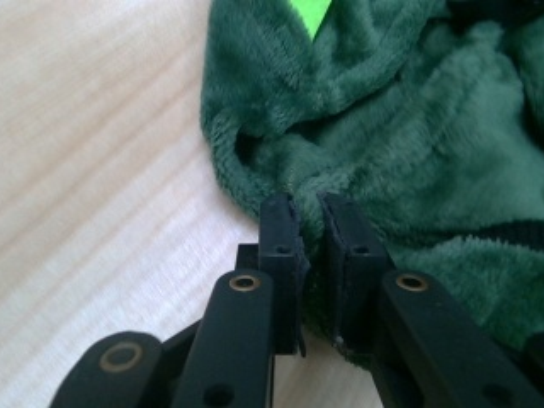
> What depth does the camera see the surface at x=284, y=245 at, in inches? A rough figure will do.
3 in.
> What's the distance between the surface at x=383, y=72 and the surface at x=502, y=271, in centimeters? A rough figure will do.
6 cm.
